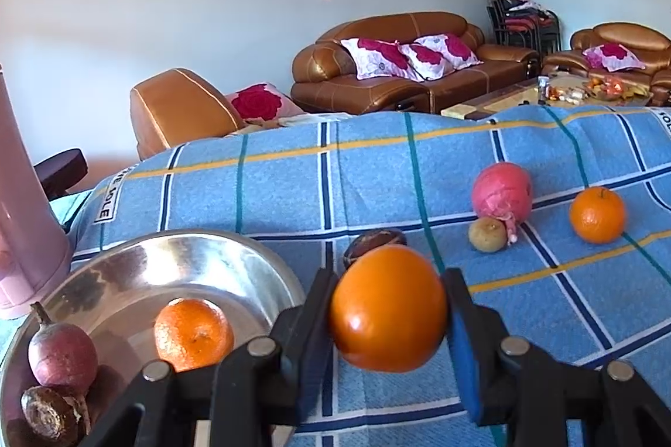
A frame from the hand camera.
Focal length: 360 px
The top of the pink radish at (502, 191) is 4.9cm above the work surface.
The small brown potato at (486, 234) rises 2.1cm from the work surface.
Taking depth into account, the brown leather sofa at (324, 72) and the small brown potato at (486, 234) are 230.5cm apart.
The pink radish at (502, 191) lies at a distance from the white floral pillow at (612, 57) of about 326.4cm.
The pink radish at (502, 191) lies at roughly 25.2cm from the camera.
